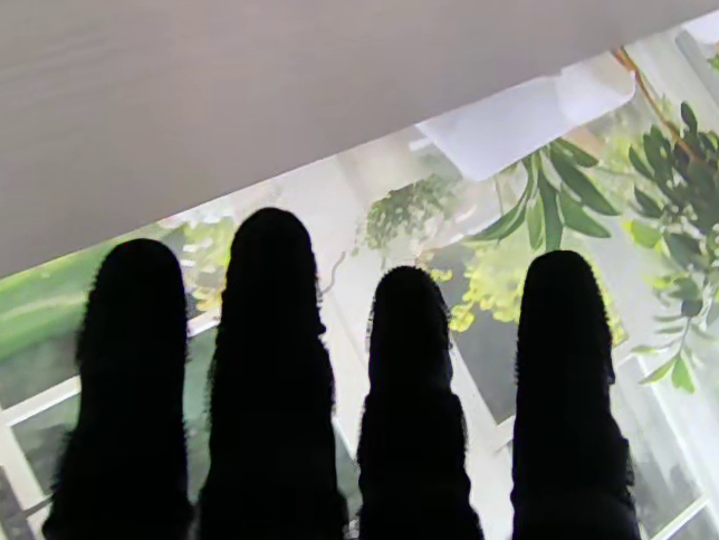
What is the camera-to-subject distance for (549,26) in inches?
18.64

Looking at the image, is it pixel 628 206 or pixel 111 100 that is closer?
pixel 111 100

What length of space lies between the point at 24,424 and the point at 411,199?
372mm

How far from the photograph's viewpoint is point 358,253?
56.4 cm

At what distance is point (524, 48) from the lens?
50.3cm

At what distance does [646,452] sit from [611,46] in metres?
0.446

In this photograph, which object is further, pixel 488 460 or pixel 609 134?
pixel 609 134

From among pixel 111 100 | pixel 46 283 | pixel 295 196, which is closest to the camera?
pixel 111 100

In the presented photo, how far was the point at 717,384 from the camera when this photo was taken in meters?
0.719

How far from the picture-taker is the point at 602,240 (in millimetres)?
680

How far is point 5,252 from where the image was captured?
14.68 inches

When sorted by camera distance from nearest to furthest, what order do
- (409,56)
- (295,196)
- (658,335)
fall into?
(409,56) → (295,196) → (658,335)

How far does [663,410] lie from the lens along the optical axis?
0.683 metres

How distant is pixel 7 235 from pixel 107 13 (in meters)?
0.198

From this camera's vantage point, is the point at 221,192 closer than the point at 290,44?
No

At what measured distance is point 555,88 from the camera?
65.9 cm

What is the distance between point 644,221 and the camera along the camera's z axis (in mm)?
707

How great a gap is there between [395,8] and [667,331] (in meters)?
0.553

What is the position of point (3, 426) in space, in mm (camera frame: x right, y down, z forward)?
(-250, 109, 436)

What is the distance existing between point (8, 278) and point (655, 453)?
650mm

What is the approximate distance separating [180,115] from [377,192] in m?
0.289

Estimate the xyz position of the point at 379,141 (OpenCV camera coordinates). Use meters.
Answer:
(0.020, -0.125, 0.583)

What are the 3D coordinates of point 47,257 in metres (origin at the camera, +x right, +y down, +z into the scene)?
(-0.213, -0.009, 0.418)
